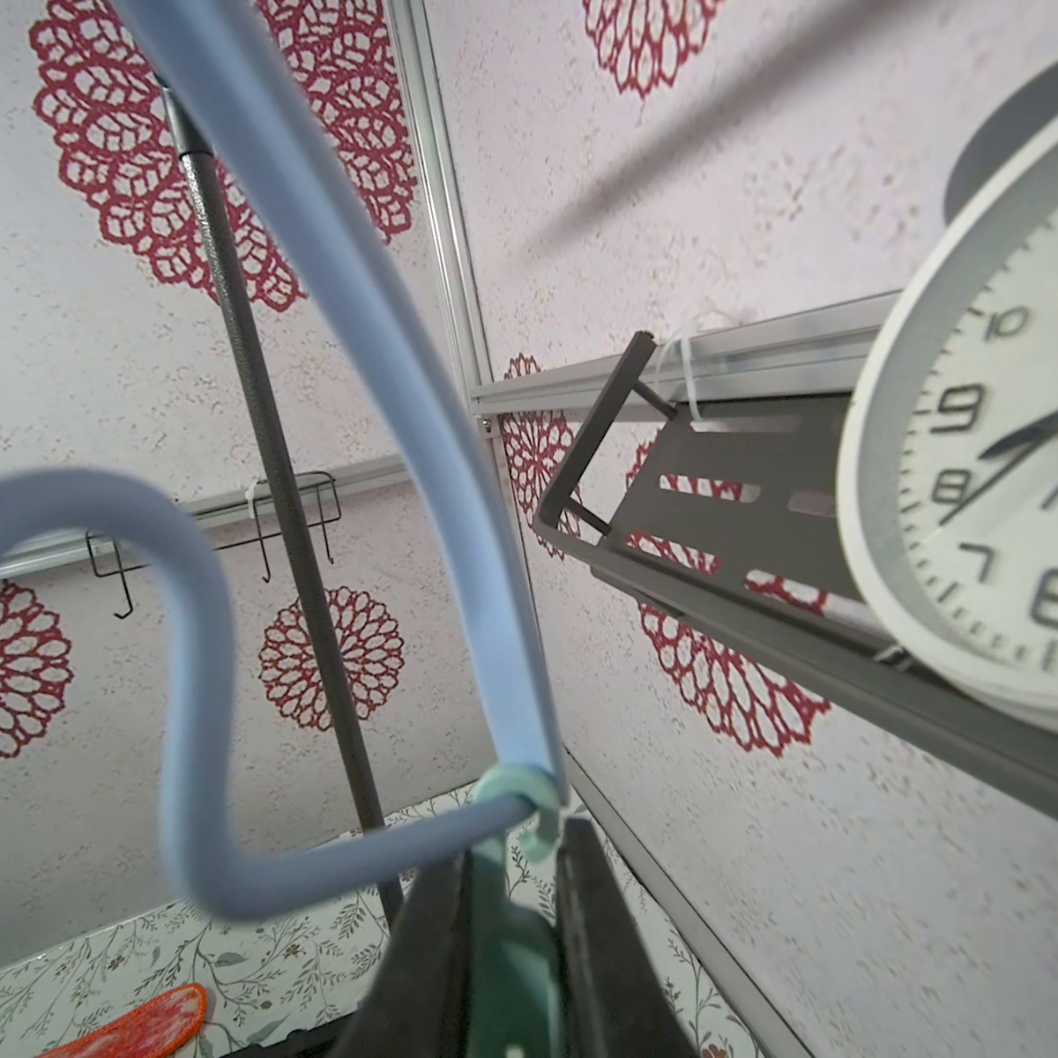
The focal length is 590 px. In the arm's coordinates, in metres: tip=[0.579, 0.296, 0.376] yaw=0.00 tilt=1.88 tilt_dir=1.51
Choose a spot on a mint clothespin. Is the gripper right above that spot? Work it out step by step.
Mint clothespin: pixel (511, 957)
Spot straight below the gripper: (517, 855)
Error right in the image ≈ 0.001 m
Error up in the image ≈ -0.027 m
Image right, in the arm's axes = (cos(yaw), sin(yaw)) = (cos(0.00), sin(0.00)) = (1.000, 0.000)
Image up, in the arm's axes = (-sin(yaw), cos(yaw)) = (0.000, 1.000)
Move = error right * image right + error up * image up = 0.001 * (1.000, 0.000) + (-0.027) * (0.000, 1.000) = (0.001, -0.027) m
Goal = tip + move = (0.579, 0.296) + (0.001, -0.027) = (0.580, 0.269) m
Distance to move = sqrt(0.001^2 + (-0.027)^2) = 0.027 m
Lined up (within 0.02 m)? 0.027 >= 0.02, so no
